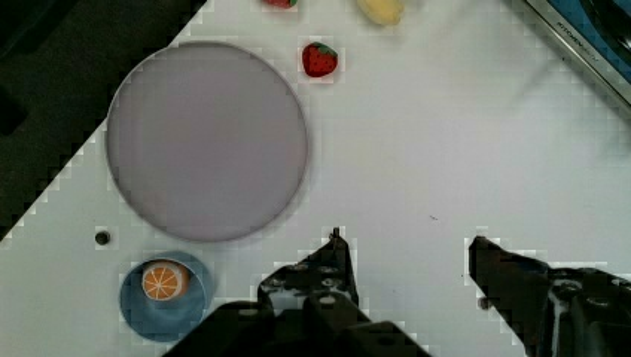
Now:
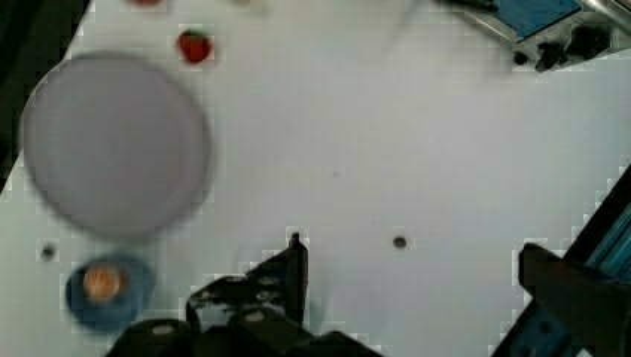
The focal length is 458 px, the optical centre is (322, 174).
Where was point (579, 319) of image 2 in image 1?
on the gripper
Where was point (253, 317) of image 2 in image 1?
on the gripper
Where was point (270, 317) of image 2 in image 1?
on the gripper
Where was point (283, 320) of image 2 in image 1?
on the gripper
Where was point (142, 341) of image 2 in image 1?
on the gripper
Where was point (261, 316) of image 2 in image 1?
on the gripper
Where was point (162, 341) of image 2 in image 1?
on the gripper
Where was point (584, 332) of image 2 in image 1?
on the gripper
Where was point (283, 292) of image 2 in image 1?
on the gripper
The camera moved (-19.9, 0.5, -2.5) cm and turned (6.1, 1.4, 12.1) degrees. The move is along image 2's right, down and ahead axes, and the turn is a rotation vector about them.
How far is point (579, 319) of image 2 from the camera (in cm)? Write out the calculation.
Match in image 1: it moves with the camera, so can't triangulate
Depth by eye: about 13.4 cm
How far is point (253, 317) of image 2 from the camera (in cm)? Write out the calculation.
Match in image 1: it moves with the camera, so can't triangulate
Depth by eye: about 10.2 cm
